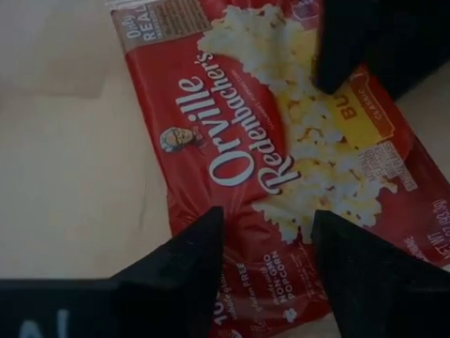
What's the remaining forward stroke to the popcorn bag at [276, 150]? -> About 0.8 centimetres
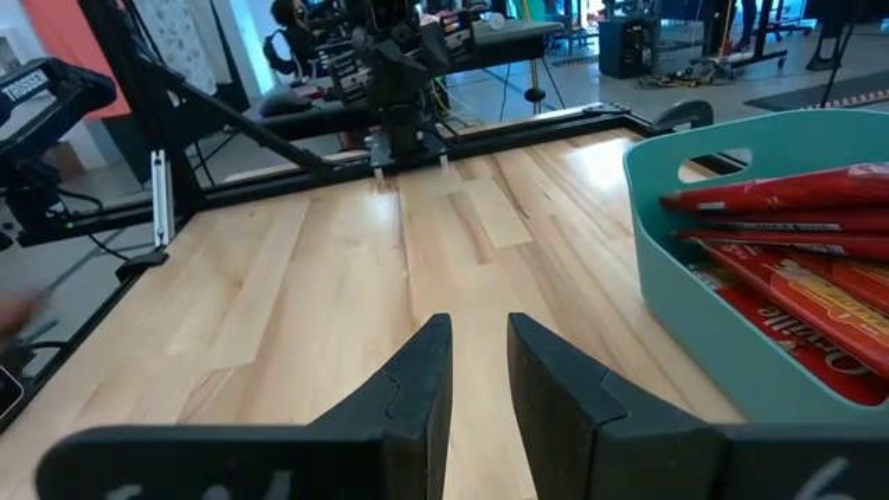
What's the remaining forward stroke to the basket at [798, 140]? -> About 25.4 centimetres
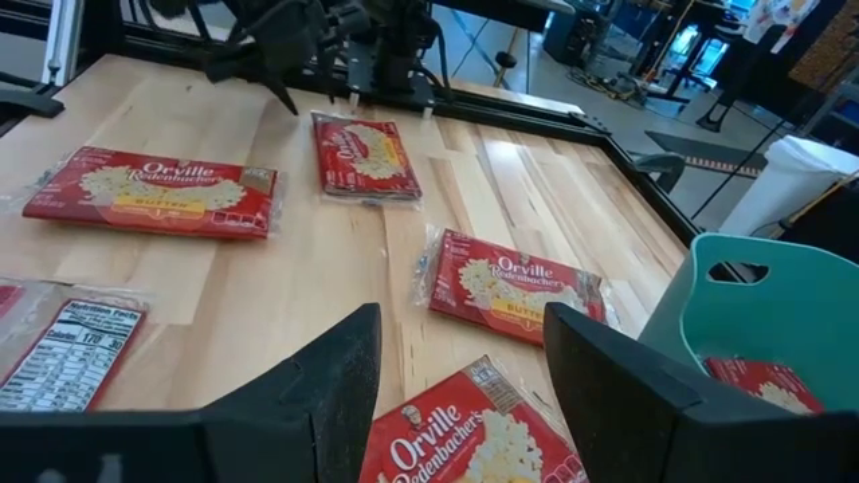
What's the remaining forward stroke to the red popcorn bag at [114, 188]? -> About 23.2 centimetres
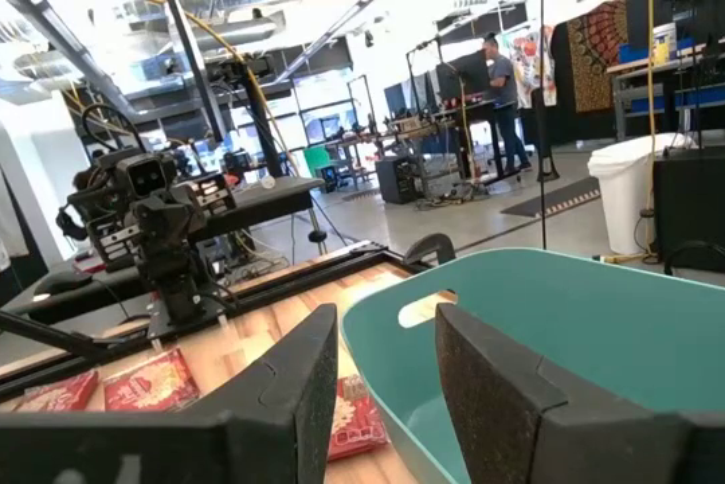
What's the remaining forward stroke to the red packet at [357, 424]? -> About 20.6 centimetres
